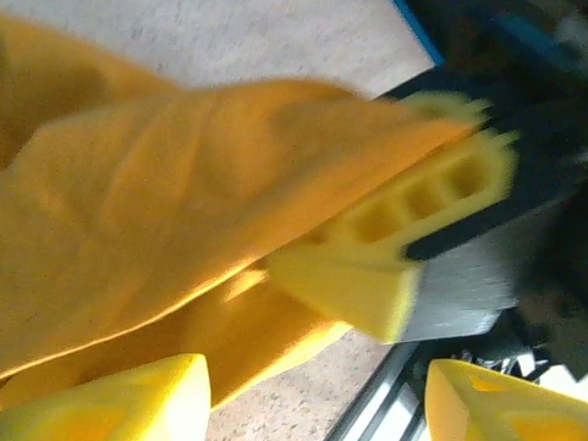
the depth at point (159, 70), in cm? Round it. 36
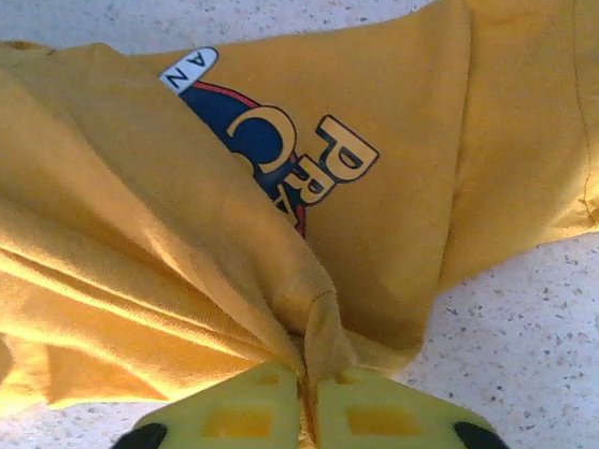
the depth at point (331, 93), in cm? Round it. 20
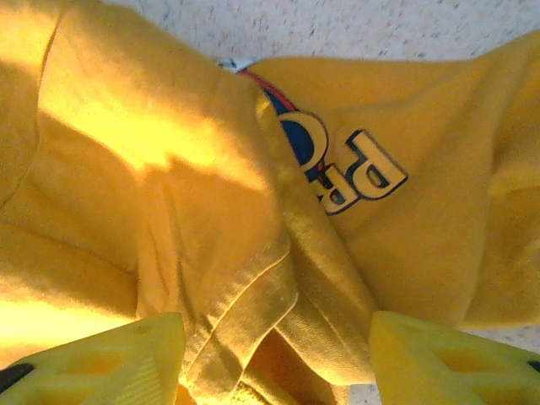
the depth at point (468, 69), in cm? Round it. 14
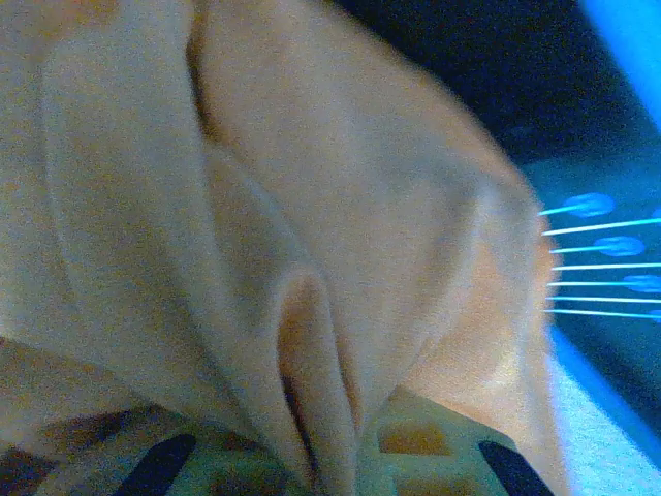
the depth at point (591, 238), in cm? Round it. 25
